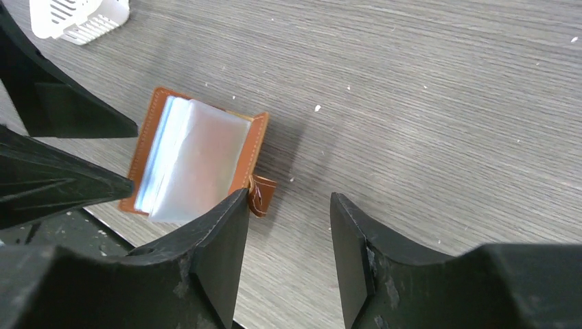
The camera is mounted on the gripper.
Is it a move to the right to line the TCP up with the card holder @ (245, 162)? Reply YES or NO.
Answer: NO
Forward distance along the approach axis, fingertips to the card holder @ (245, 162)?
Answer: 2.4in more.
